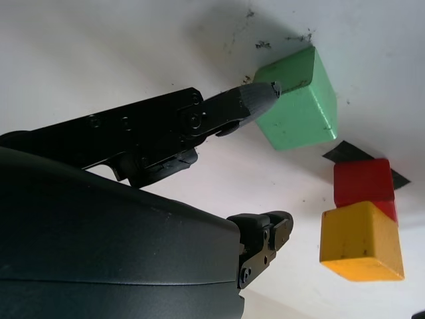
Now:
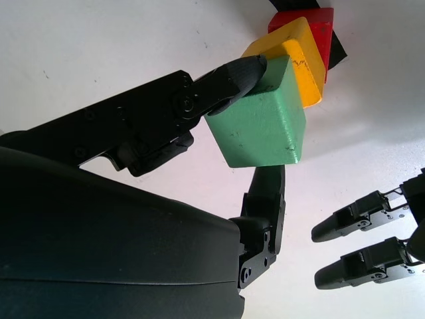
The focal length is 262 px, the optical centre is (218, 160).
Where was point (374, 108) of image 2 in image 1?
out of view
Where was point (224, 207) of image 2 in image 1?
[310, 267]
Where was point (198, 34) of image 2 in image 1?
[259, 177]
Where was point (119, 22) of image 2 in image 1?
[188, 175]
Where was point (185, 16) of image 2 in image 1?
[244, 168]
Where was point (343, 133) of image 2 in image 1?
[416, 222]
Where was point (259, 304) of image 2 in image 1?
out of view
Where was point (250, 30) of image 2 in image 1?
[304, 172]
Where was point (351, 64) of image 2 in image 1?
[410, 183]
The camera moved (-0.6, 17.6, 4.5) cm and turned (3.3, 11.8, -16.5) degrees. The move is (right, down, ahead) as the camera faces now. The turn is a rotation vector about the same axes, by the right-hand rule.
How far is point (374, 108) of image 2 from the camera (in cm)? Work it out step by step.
Match in image 1: out of view, so can't triangulate
Depth ~ 26.3 cm
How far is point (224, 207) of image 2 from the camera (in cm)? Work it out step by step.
Match in image 1: (310, 267)
Lens distortion: small
Corrected for the turn = (310, 267) rotated by (-3.3, -11.8, 16.5) degrees = (220, 295)
Disparity in y = 295 - 207 = 88 px
Pixels from centre = 295 - 160 = 135 px
Depth = (focal length * move down - pixels from centre * move ahead) / disparity = (262 * 17.6 - 135 * 4.5) / 88 = (4611.2 - 607.5) / 88 = 4003.7 / 88 = 45.5 cm
